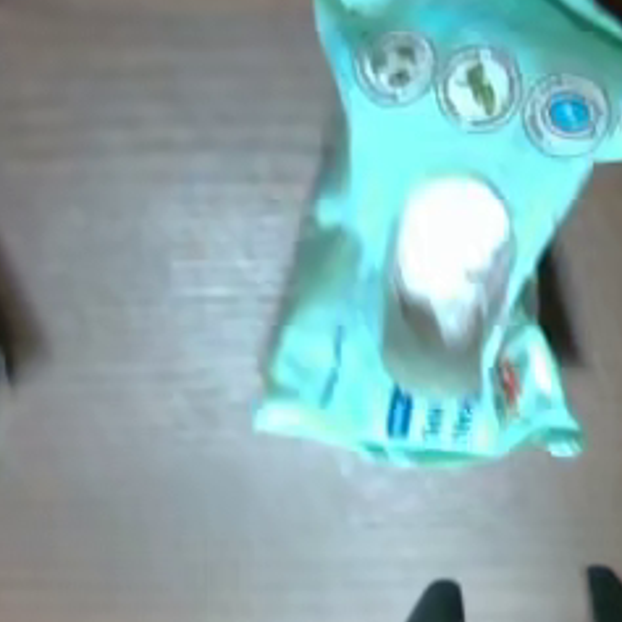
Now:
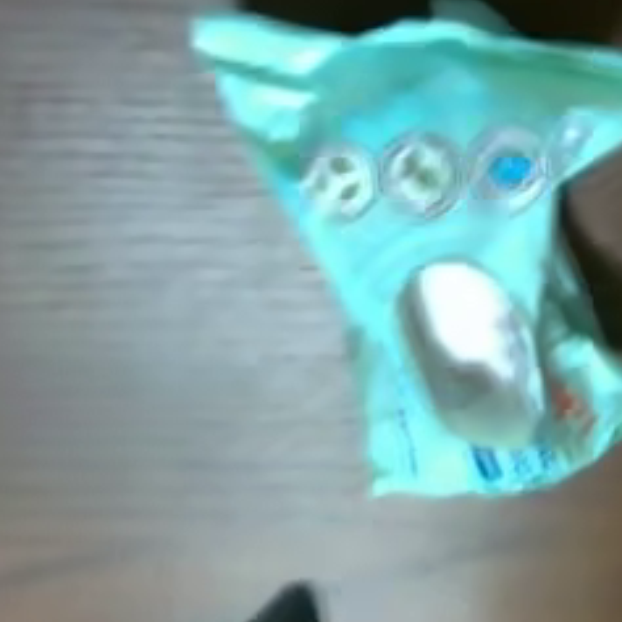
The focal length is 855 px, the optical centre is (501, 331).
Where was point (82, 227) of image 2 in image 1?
[207, 360]
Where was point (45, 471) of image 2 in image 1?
[163, 572]
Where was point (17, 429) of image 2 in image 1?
[141, 535]
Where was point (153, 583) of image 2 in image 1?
out of view
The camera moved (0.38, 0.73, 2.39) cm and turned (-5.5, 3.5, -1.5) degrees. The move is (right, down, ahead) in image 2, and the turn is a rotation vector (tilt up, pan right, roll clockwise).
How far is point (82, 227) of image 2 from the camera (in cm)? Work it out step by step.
Match in image 1: (207, 360)
Lens distortion: small
Without the rotation = (207, 360) rotated by (5.5, -3.5, 1.5) degrees = (147, 269)
Parallax in x = 147 − 82 = 65 px
Pixels from centre = 147 − 501 = -354 px
Depth = (focal length × move right − pixels from centre × move ahead) ÷ parallax = (855 × 0.38 − (-354) × 2.39) ÷ 65 = (324.9 − (-846.06)) ÷ 65 = 1170.96 ÷ 65 = 18.0 cm
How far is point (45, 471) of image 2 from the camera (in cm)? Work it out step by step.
Match in image 1: (163, 572)
Lens distortion: small
Without the rotation = (163, 572) rotated by (5.5, -3.5, 1.5) degrees = (104, 481)
Parallax in x = 104 − 45 = 59 px
Pixels from centre = 104 − 501 = -397 px
Depth = (focal length × move right − pixels from centre × move ahead) ÷ parallax = (855 × 0.38 − (-397) × 2.39) ÷ 59 = (324.9 − (-948.83)) ÷ 59 = 1273.73 ÷ 59 = 21.6 cm
